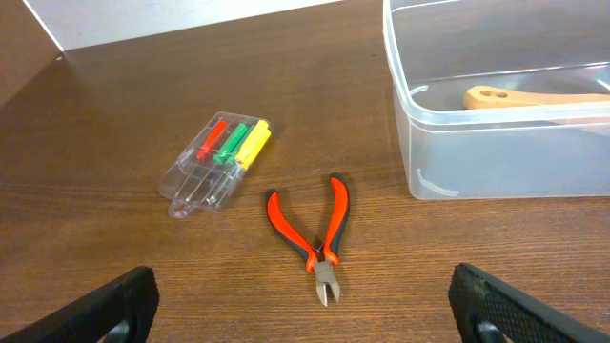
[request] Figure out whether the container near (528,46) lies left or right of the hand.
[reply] Right, as far as I can tell.
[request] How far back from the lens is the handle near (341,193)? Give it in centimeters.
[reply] Depth: 25.4 cm.
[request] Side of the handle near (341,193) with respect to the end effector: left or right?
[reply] My answer: right.
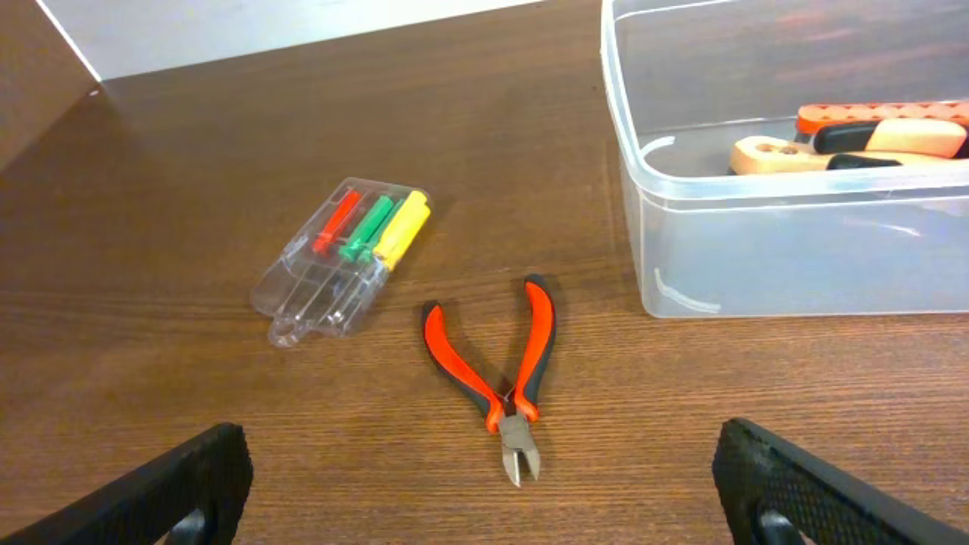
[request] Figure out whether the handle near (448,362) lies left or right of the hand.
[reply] Left, as far as I can tell.
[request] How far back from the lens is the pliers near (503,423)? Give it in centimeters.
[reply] Depth: 22.1 cm.
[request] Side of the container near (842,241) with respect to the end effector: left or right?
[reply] My answer: right.
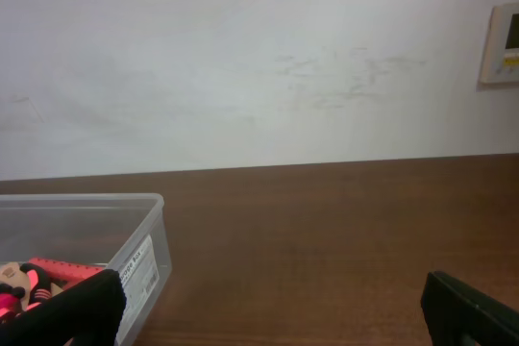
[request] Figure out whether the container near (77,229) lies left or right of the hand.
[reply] Left, as far as I can tell.
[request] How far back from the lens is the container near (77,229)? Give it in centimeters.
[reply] Depth: 37.5 cm.
